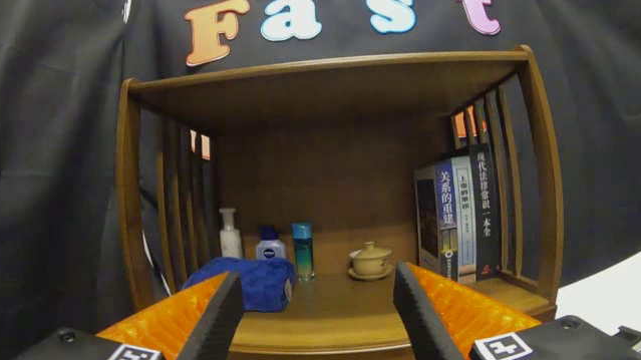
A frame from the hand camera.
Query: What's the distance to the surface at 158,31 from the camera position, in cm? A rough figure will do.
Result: 145 cm
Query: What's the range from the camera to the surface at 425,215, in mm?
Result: 663 mm
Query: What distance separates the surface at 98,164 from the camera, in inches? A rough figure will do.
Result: 43 in
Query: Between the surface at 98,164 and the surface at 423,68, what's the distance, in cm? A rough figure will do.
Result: 123 cm
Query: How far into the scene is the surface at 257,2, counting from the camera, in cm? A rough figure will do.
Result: 140 cm
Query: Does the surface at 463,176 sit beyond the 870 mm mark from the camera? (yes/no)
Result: no
